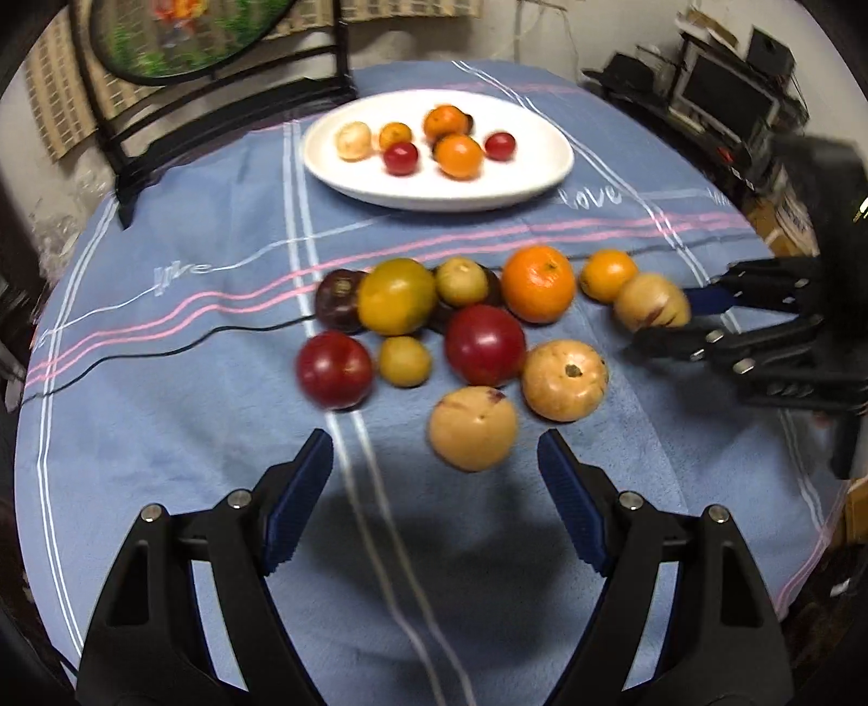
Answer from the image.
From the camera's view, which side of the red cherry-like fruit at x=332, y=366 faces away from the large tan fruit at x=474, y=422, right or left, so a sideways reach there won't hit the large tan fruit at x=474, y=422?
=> left
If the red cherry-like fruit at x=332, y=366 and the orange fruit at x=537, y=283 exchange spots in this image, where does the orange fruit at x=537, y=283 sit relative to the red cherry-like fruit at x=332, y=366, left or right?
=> left
